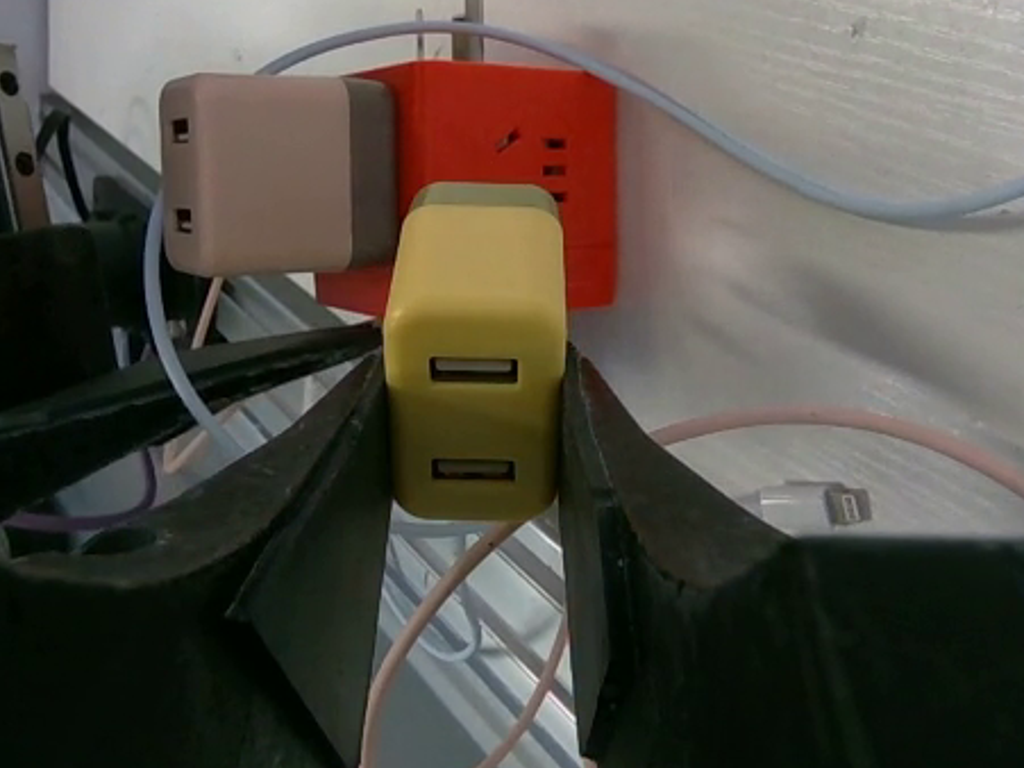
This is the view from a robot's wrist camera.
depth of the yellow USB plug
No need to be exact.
Approx. 128 mm
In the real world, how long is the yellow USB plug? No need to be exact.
Approx. 56 mm
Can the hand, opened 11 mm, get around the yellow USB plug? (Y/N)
N
